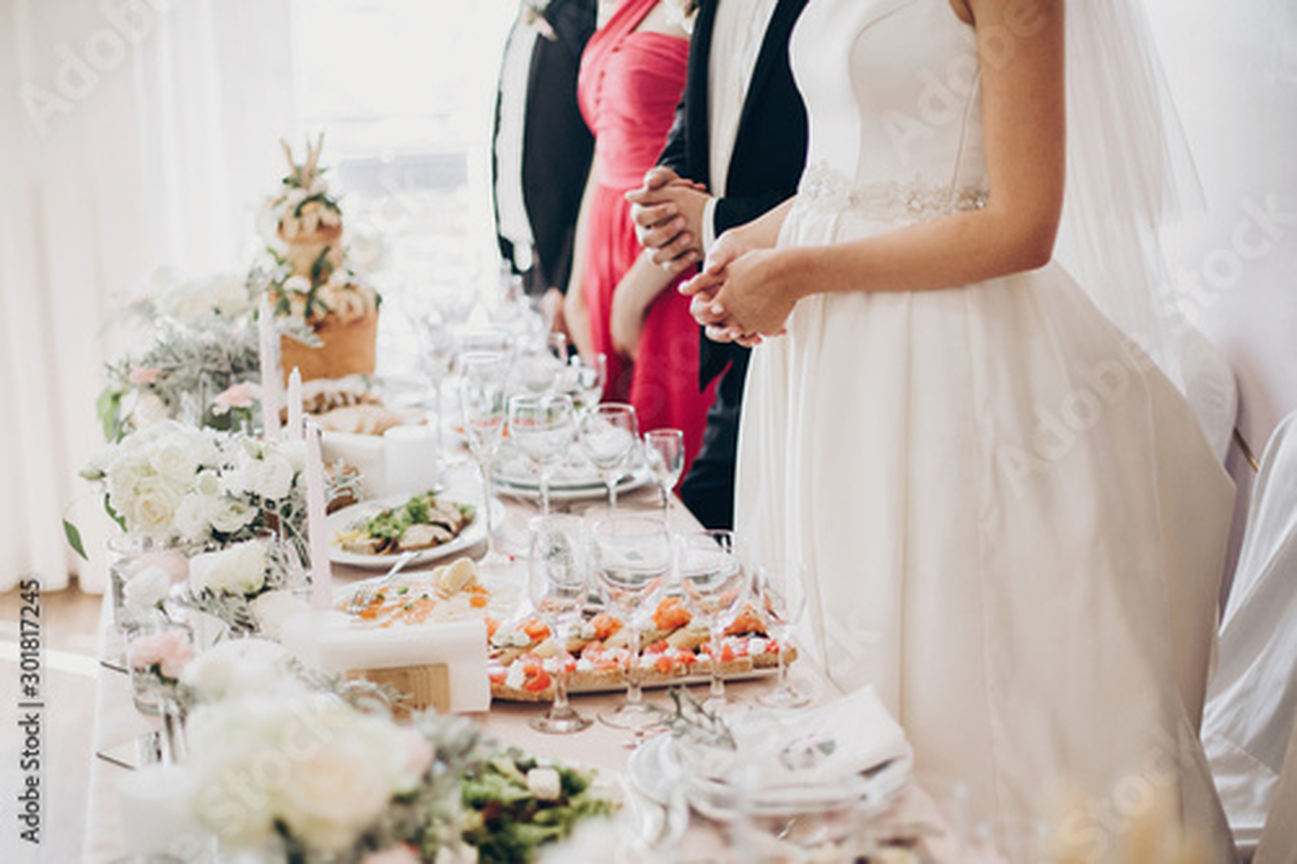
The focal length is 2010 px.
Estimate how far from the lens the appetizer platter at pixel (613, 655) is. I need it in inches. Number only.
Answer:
87.1
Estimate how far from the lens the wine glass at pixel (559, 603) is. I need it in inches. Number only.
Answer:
84.9
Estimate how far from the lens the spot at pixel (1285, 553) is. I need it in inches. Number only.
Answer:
112.2
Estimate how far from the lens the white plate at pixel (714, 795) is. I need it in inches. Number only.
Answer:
73.0
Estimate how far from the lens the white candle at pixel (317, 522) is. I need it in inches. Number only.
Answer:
85.4
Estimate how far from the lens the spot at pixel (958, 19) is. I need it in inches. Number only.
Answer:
93.7
